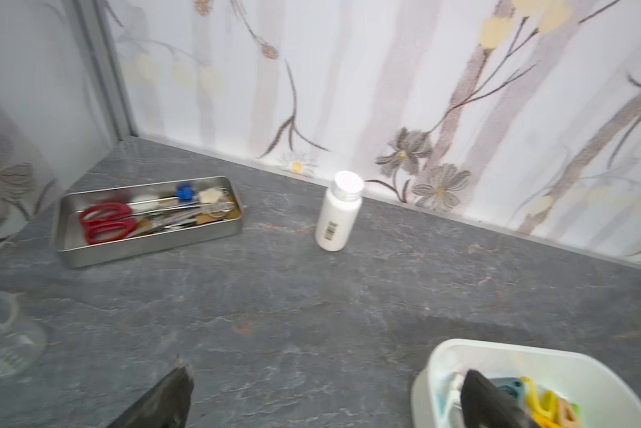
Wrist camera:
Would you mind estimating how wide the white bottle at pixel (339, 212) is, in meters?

0.048

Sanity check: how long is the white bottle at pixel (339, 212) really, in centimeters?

11.4

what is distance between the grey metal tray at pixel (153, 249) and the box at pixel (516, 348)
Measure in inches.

17.0

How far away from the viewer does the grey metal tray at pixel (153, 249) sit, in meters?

0.337

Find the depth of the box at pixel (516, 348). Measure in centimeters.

29.3

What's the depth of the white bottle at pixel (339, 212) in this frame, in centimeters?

35.2

